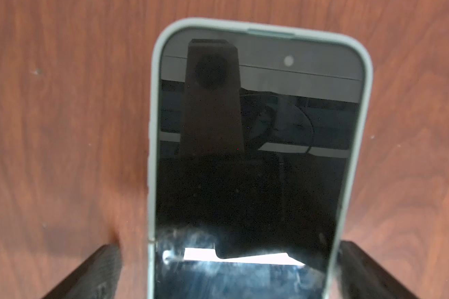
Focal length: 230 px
The arm's lateral step to align the jaws with the phone seen at (260,91) is 0.01 meters right.
Only counting the approach direction, the phone seen at (260,91) is forward of the fingertip plane by 0.02 meters.
